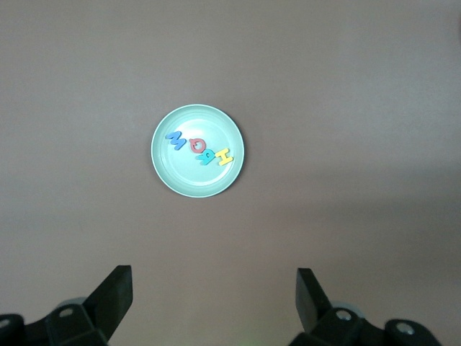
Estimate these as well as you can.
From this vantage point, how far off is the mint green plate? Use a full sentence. Seen from the camera, the mint green plate lies at a depth of 62.4 cm.
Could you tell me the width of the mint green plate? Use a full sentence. In reality, the mint green plate is 19.9 cm wide.
